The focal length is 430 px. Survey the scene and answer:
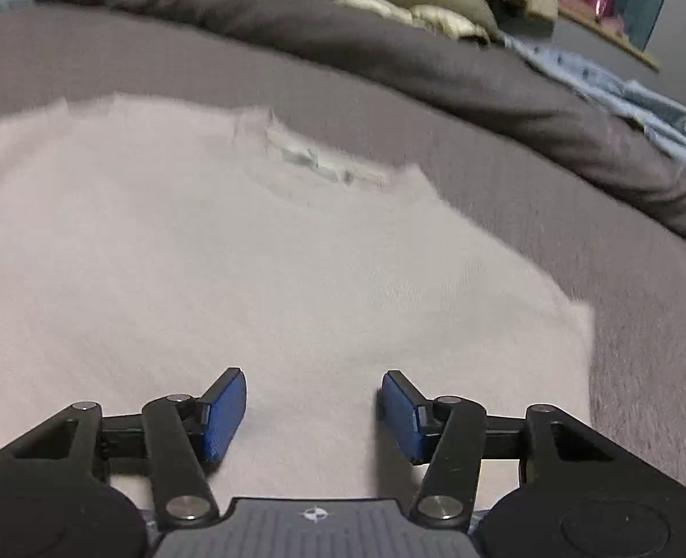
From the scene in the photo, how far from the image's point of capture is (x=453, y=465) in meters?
0.07

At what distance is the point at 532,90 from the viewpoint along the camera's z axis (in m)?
0.62

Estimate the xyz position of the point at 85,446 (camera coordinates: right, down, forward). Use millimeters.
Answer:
(-49, 33, 68)

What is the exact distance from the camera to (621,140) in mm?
596

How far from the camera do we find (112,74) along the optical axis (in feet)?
1.58

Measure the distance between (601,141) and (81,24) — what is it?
1.03 m

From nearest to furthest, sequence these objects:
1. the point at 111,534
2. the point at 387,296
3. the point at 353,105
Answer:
the point at 111,534 → the point at 387,296 → the point at 353,105

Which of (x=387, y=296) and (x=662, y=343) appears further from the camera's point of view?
(x=662, y=343)

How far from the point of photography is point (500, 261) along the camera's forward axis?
0.31 m

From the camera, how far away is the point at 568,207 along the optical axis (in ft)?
1.61

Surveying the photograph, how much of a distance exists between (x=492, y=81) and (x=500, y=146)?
0.13m

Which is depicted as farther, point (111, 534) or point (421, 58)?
point (421, 58)

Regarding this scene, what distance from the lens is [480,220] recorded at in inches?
15.11

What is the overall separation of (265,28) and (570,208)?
599 millimetres

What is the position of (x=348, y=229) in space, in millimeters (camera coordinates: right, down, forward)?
(4, -36, 312)

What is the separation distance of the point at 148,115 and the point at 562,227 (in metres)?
0.46

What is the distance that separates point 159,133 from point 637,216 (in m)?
0.68

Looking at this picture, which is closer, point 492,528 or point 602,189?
point 492,528

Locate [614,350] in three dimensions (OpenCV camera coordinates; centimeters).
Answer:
(21.7, 5.6, 29.0)

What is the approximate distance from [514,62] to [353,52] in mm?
468

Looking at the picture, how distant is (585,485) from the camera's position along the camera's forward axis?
0.06 meters

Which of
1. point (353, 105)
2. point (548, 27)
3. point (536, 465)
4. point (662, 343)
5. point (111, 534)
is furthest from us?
point (548, 27)

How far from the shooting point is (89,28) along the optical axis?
0.66 metres
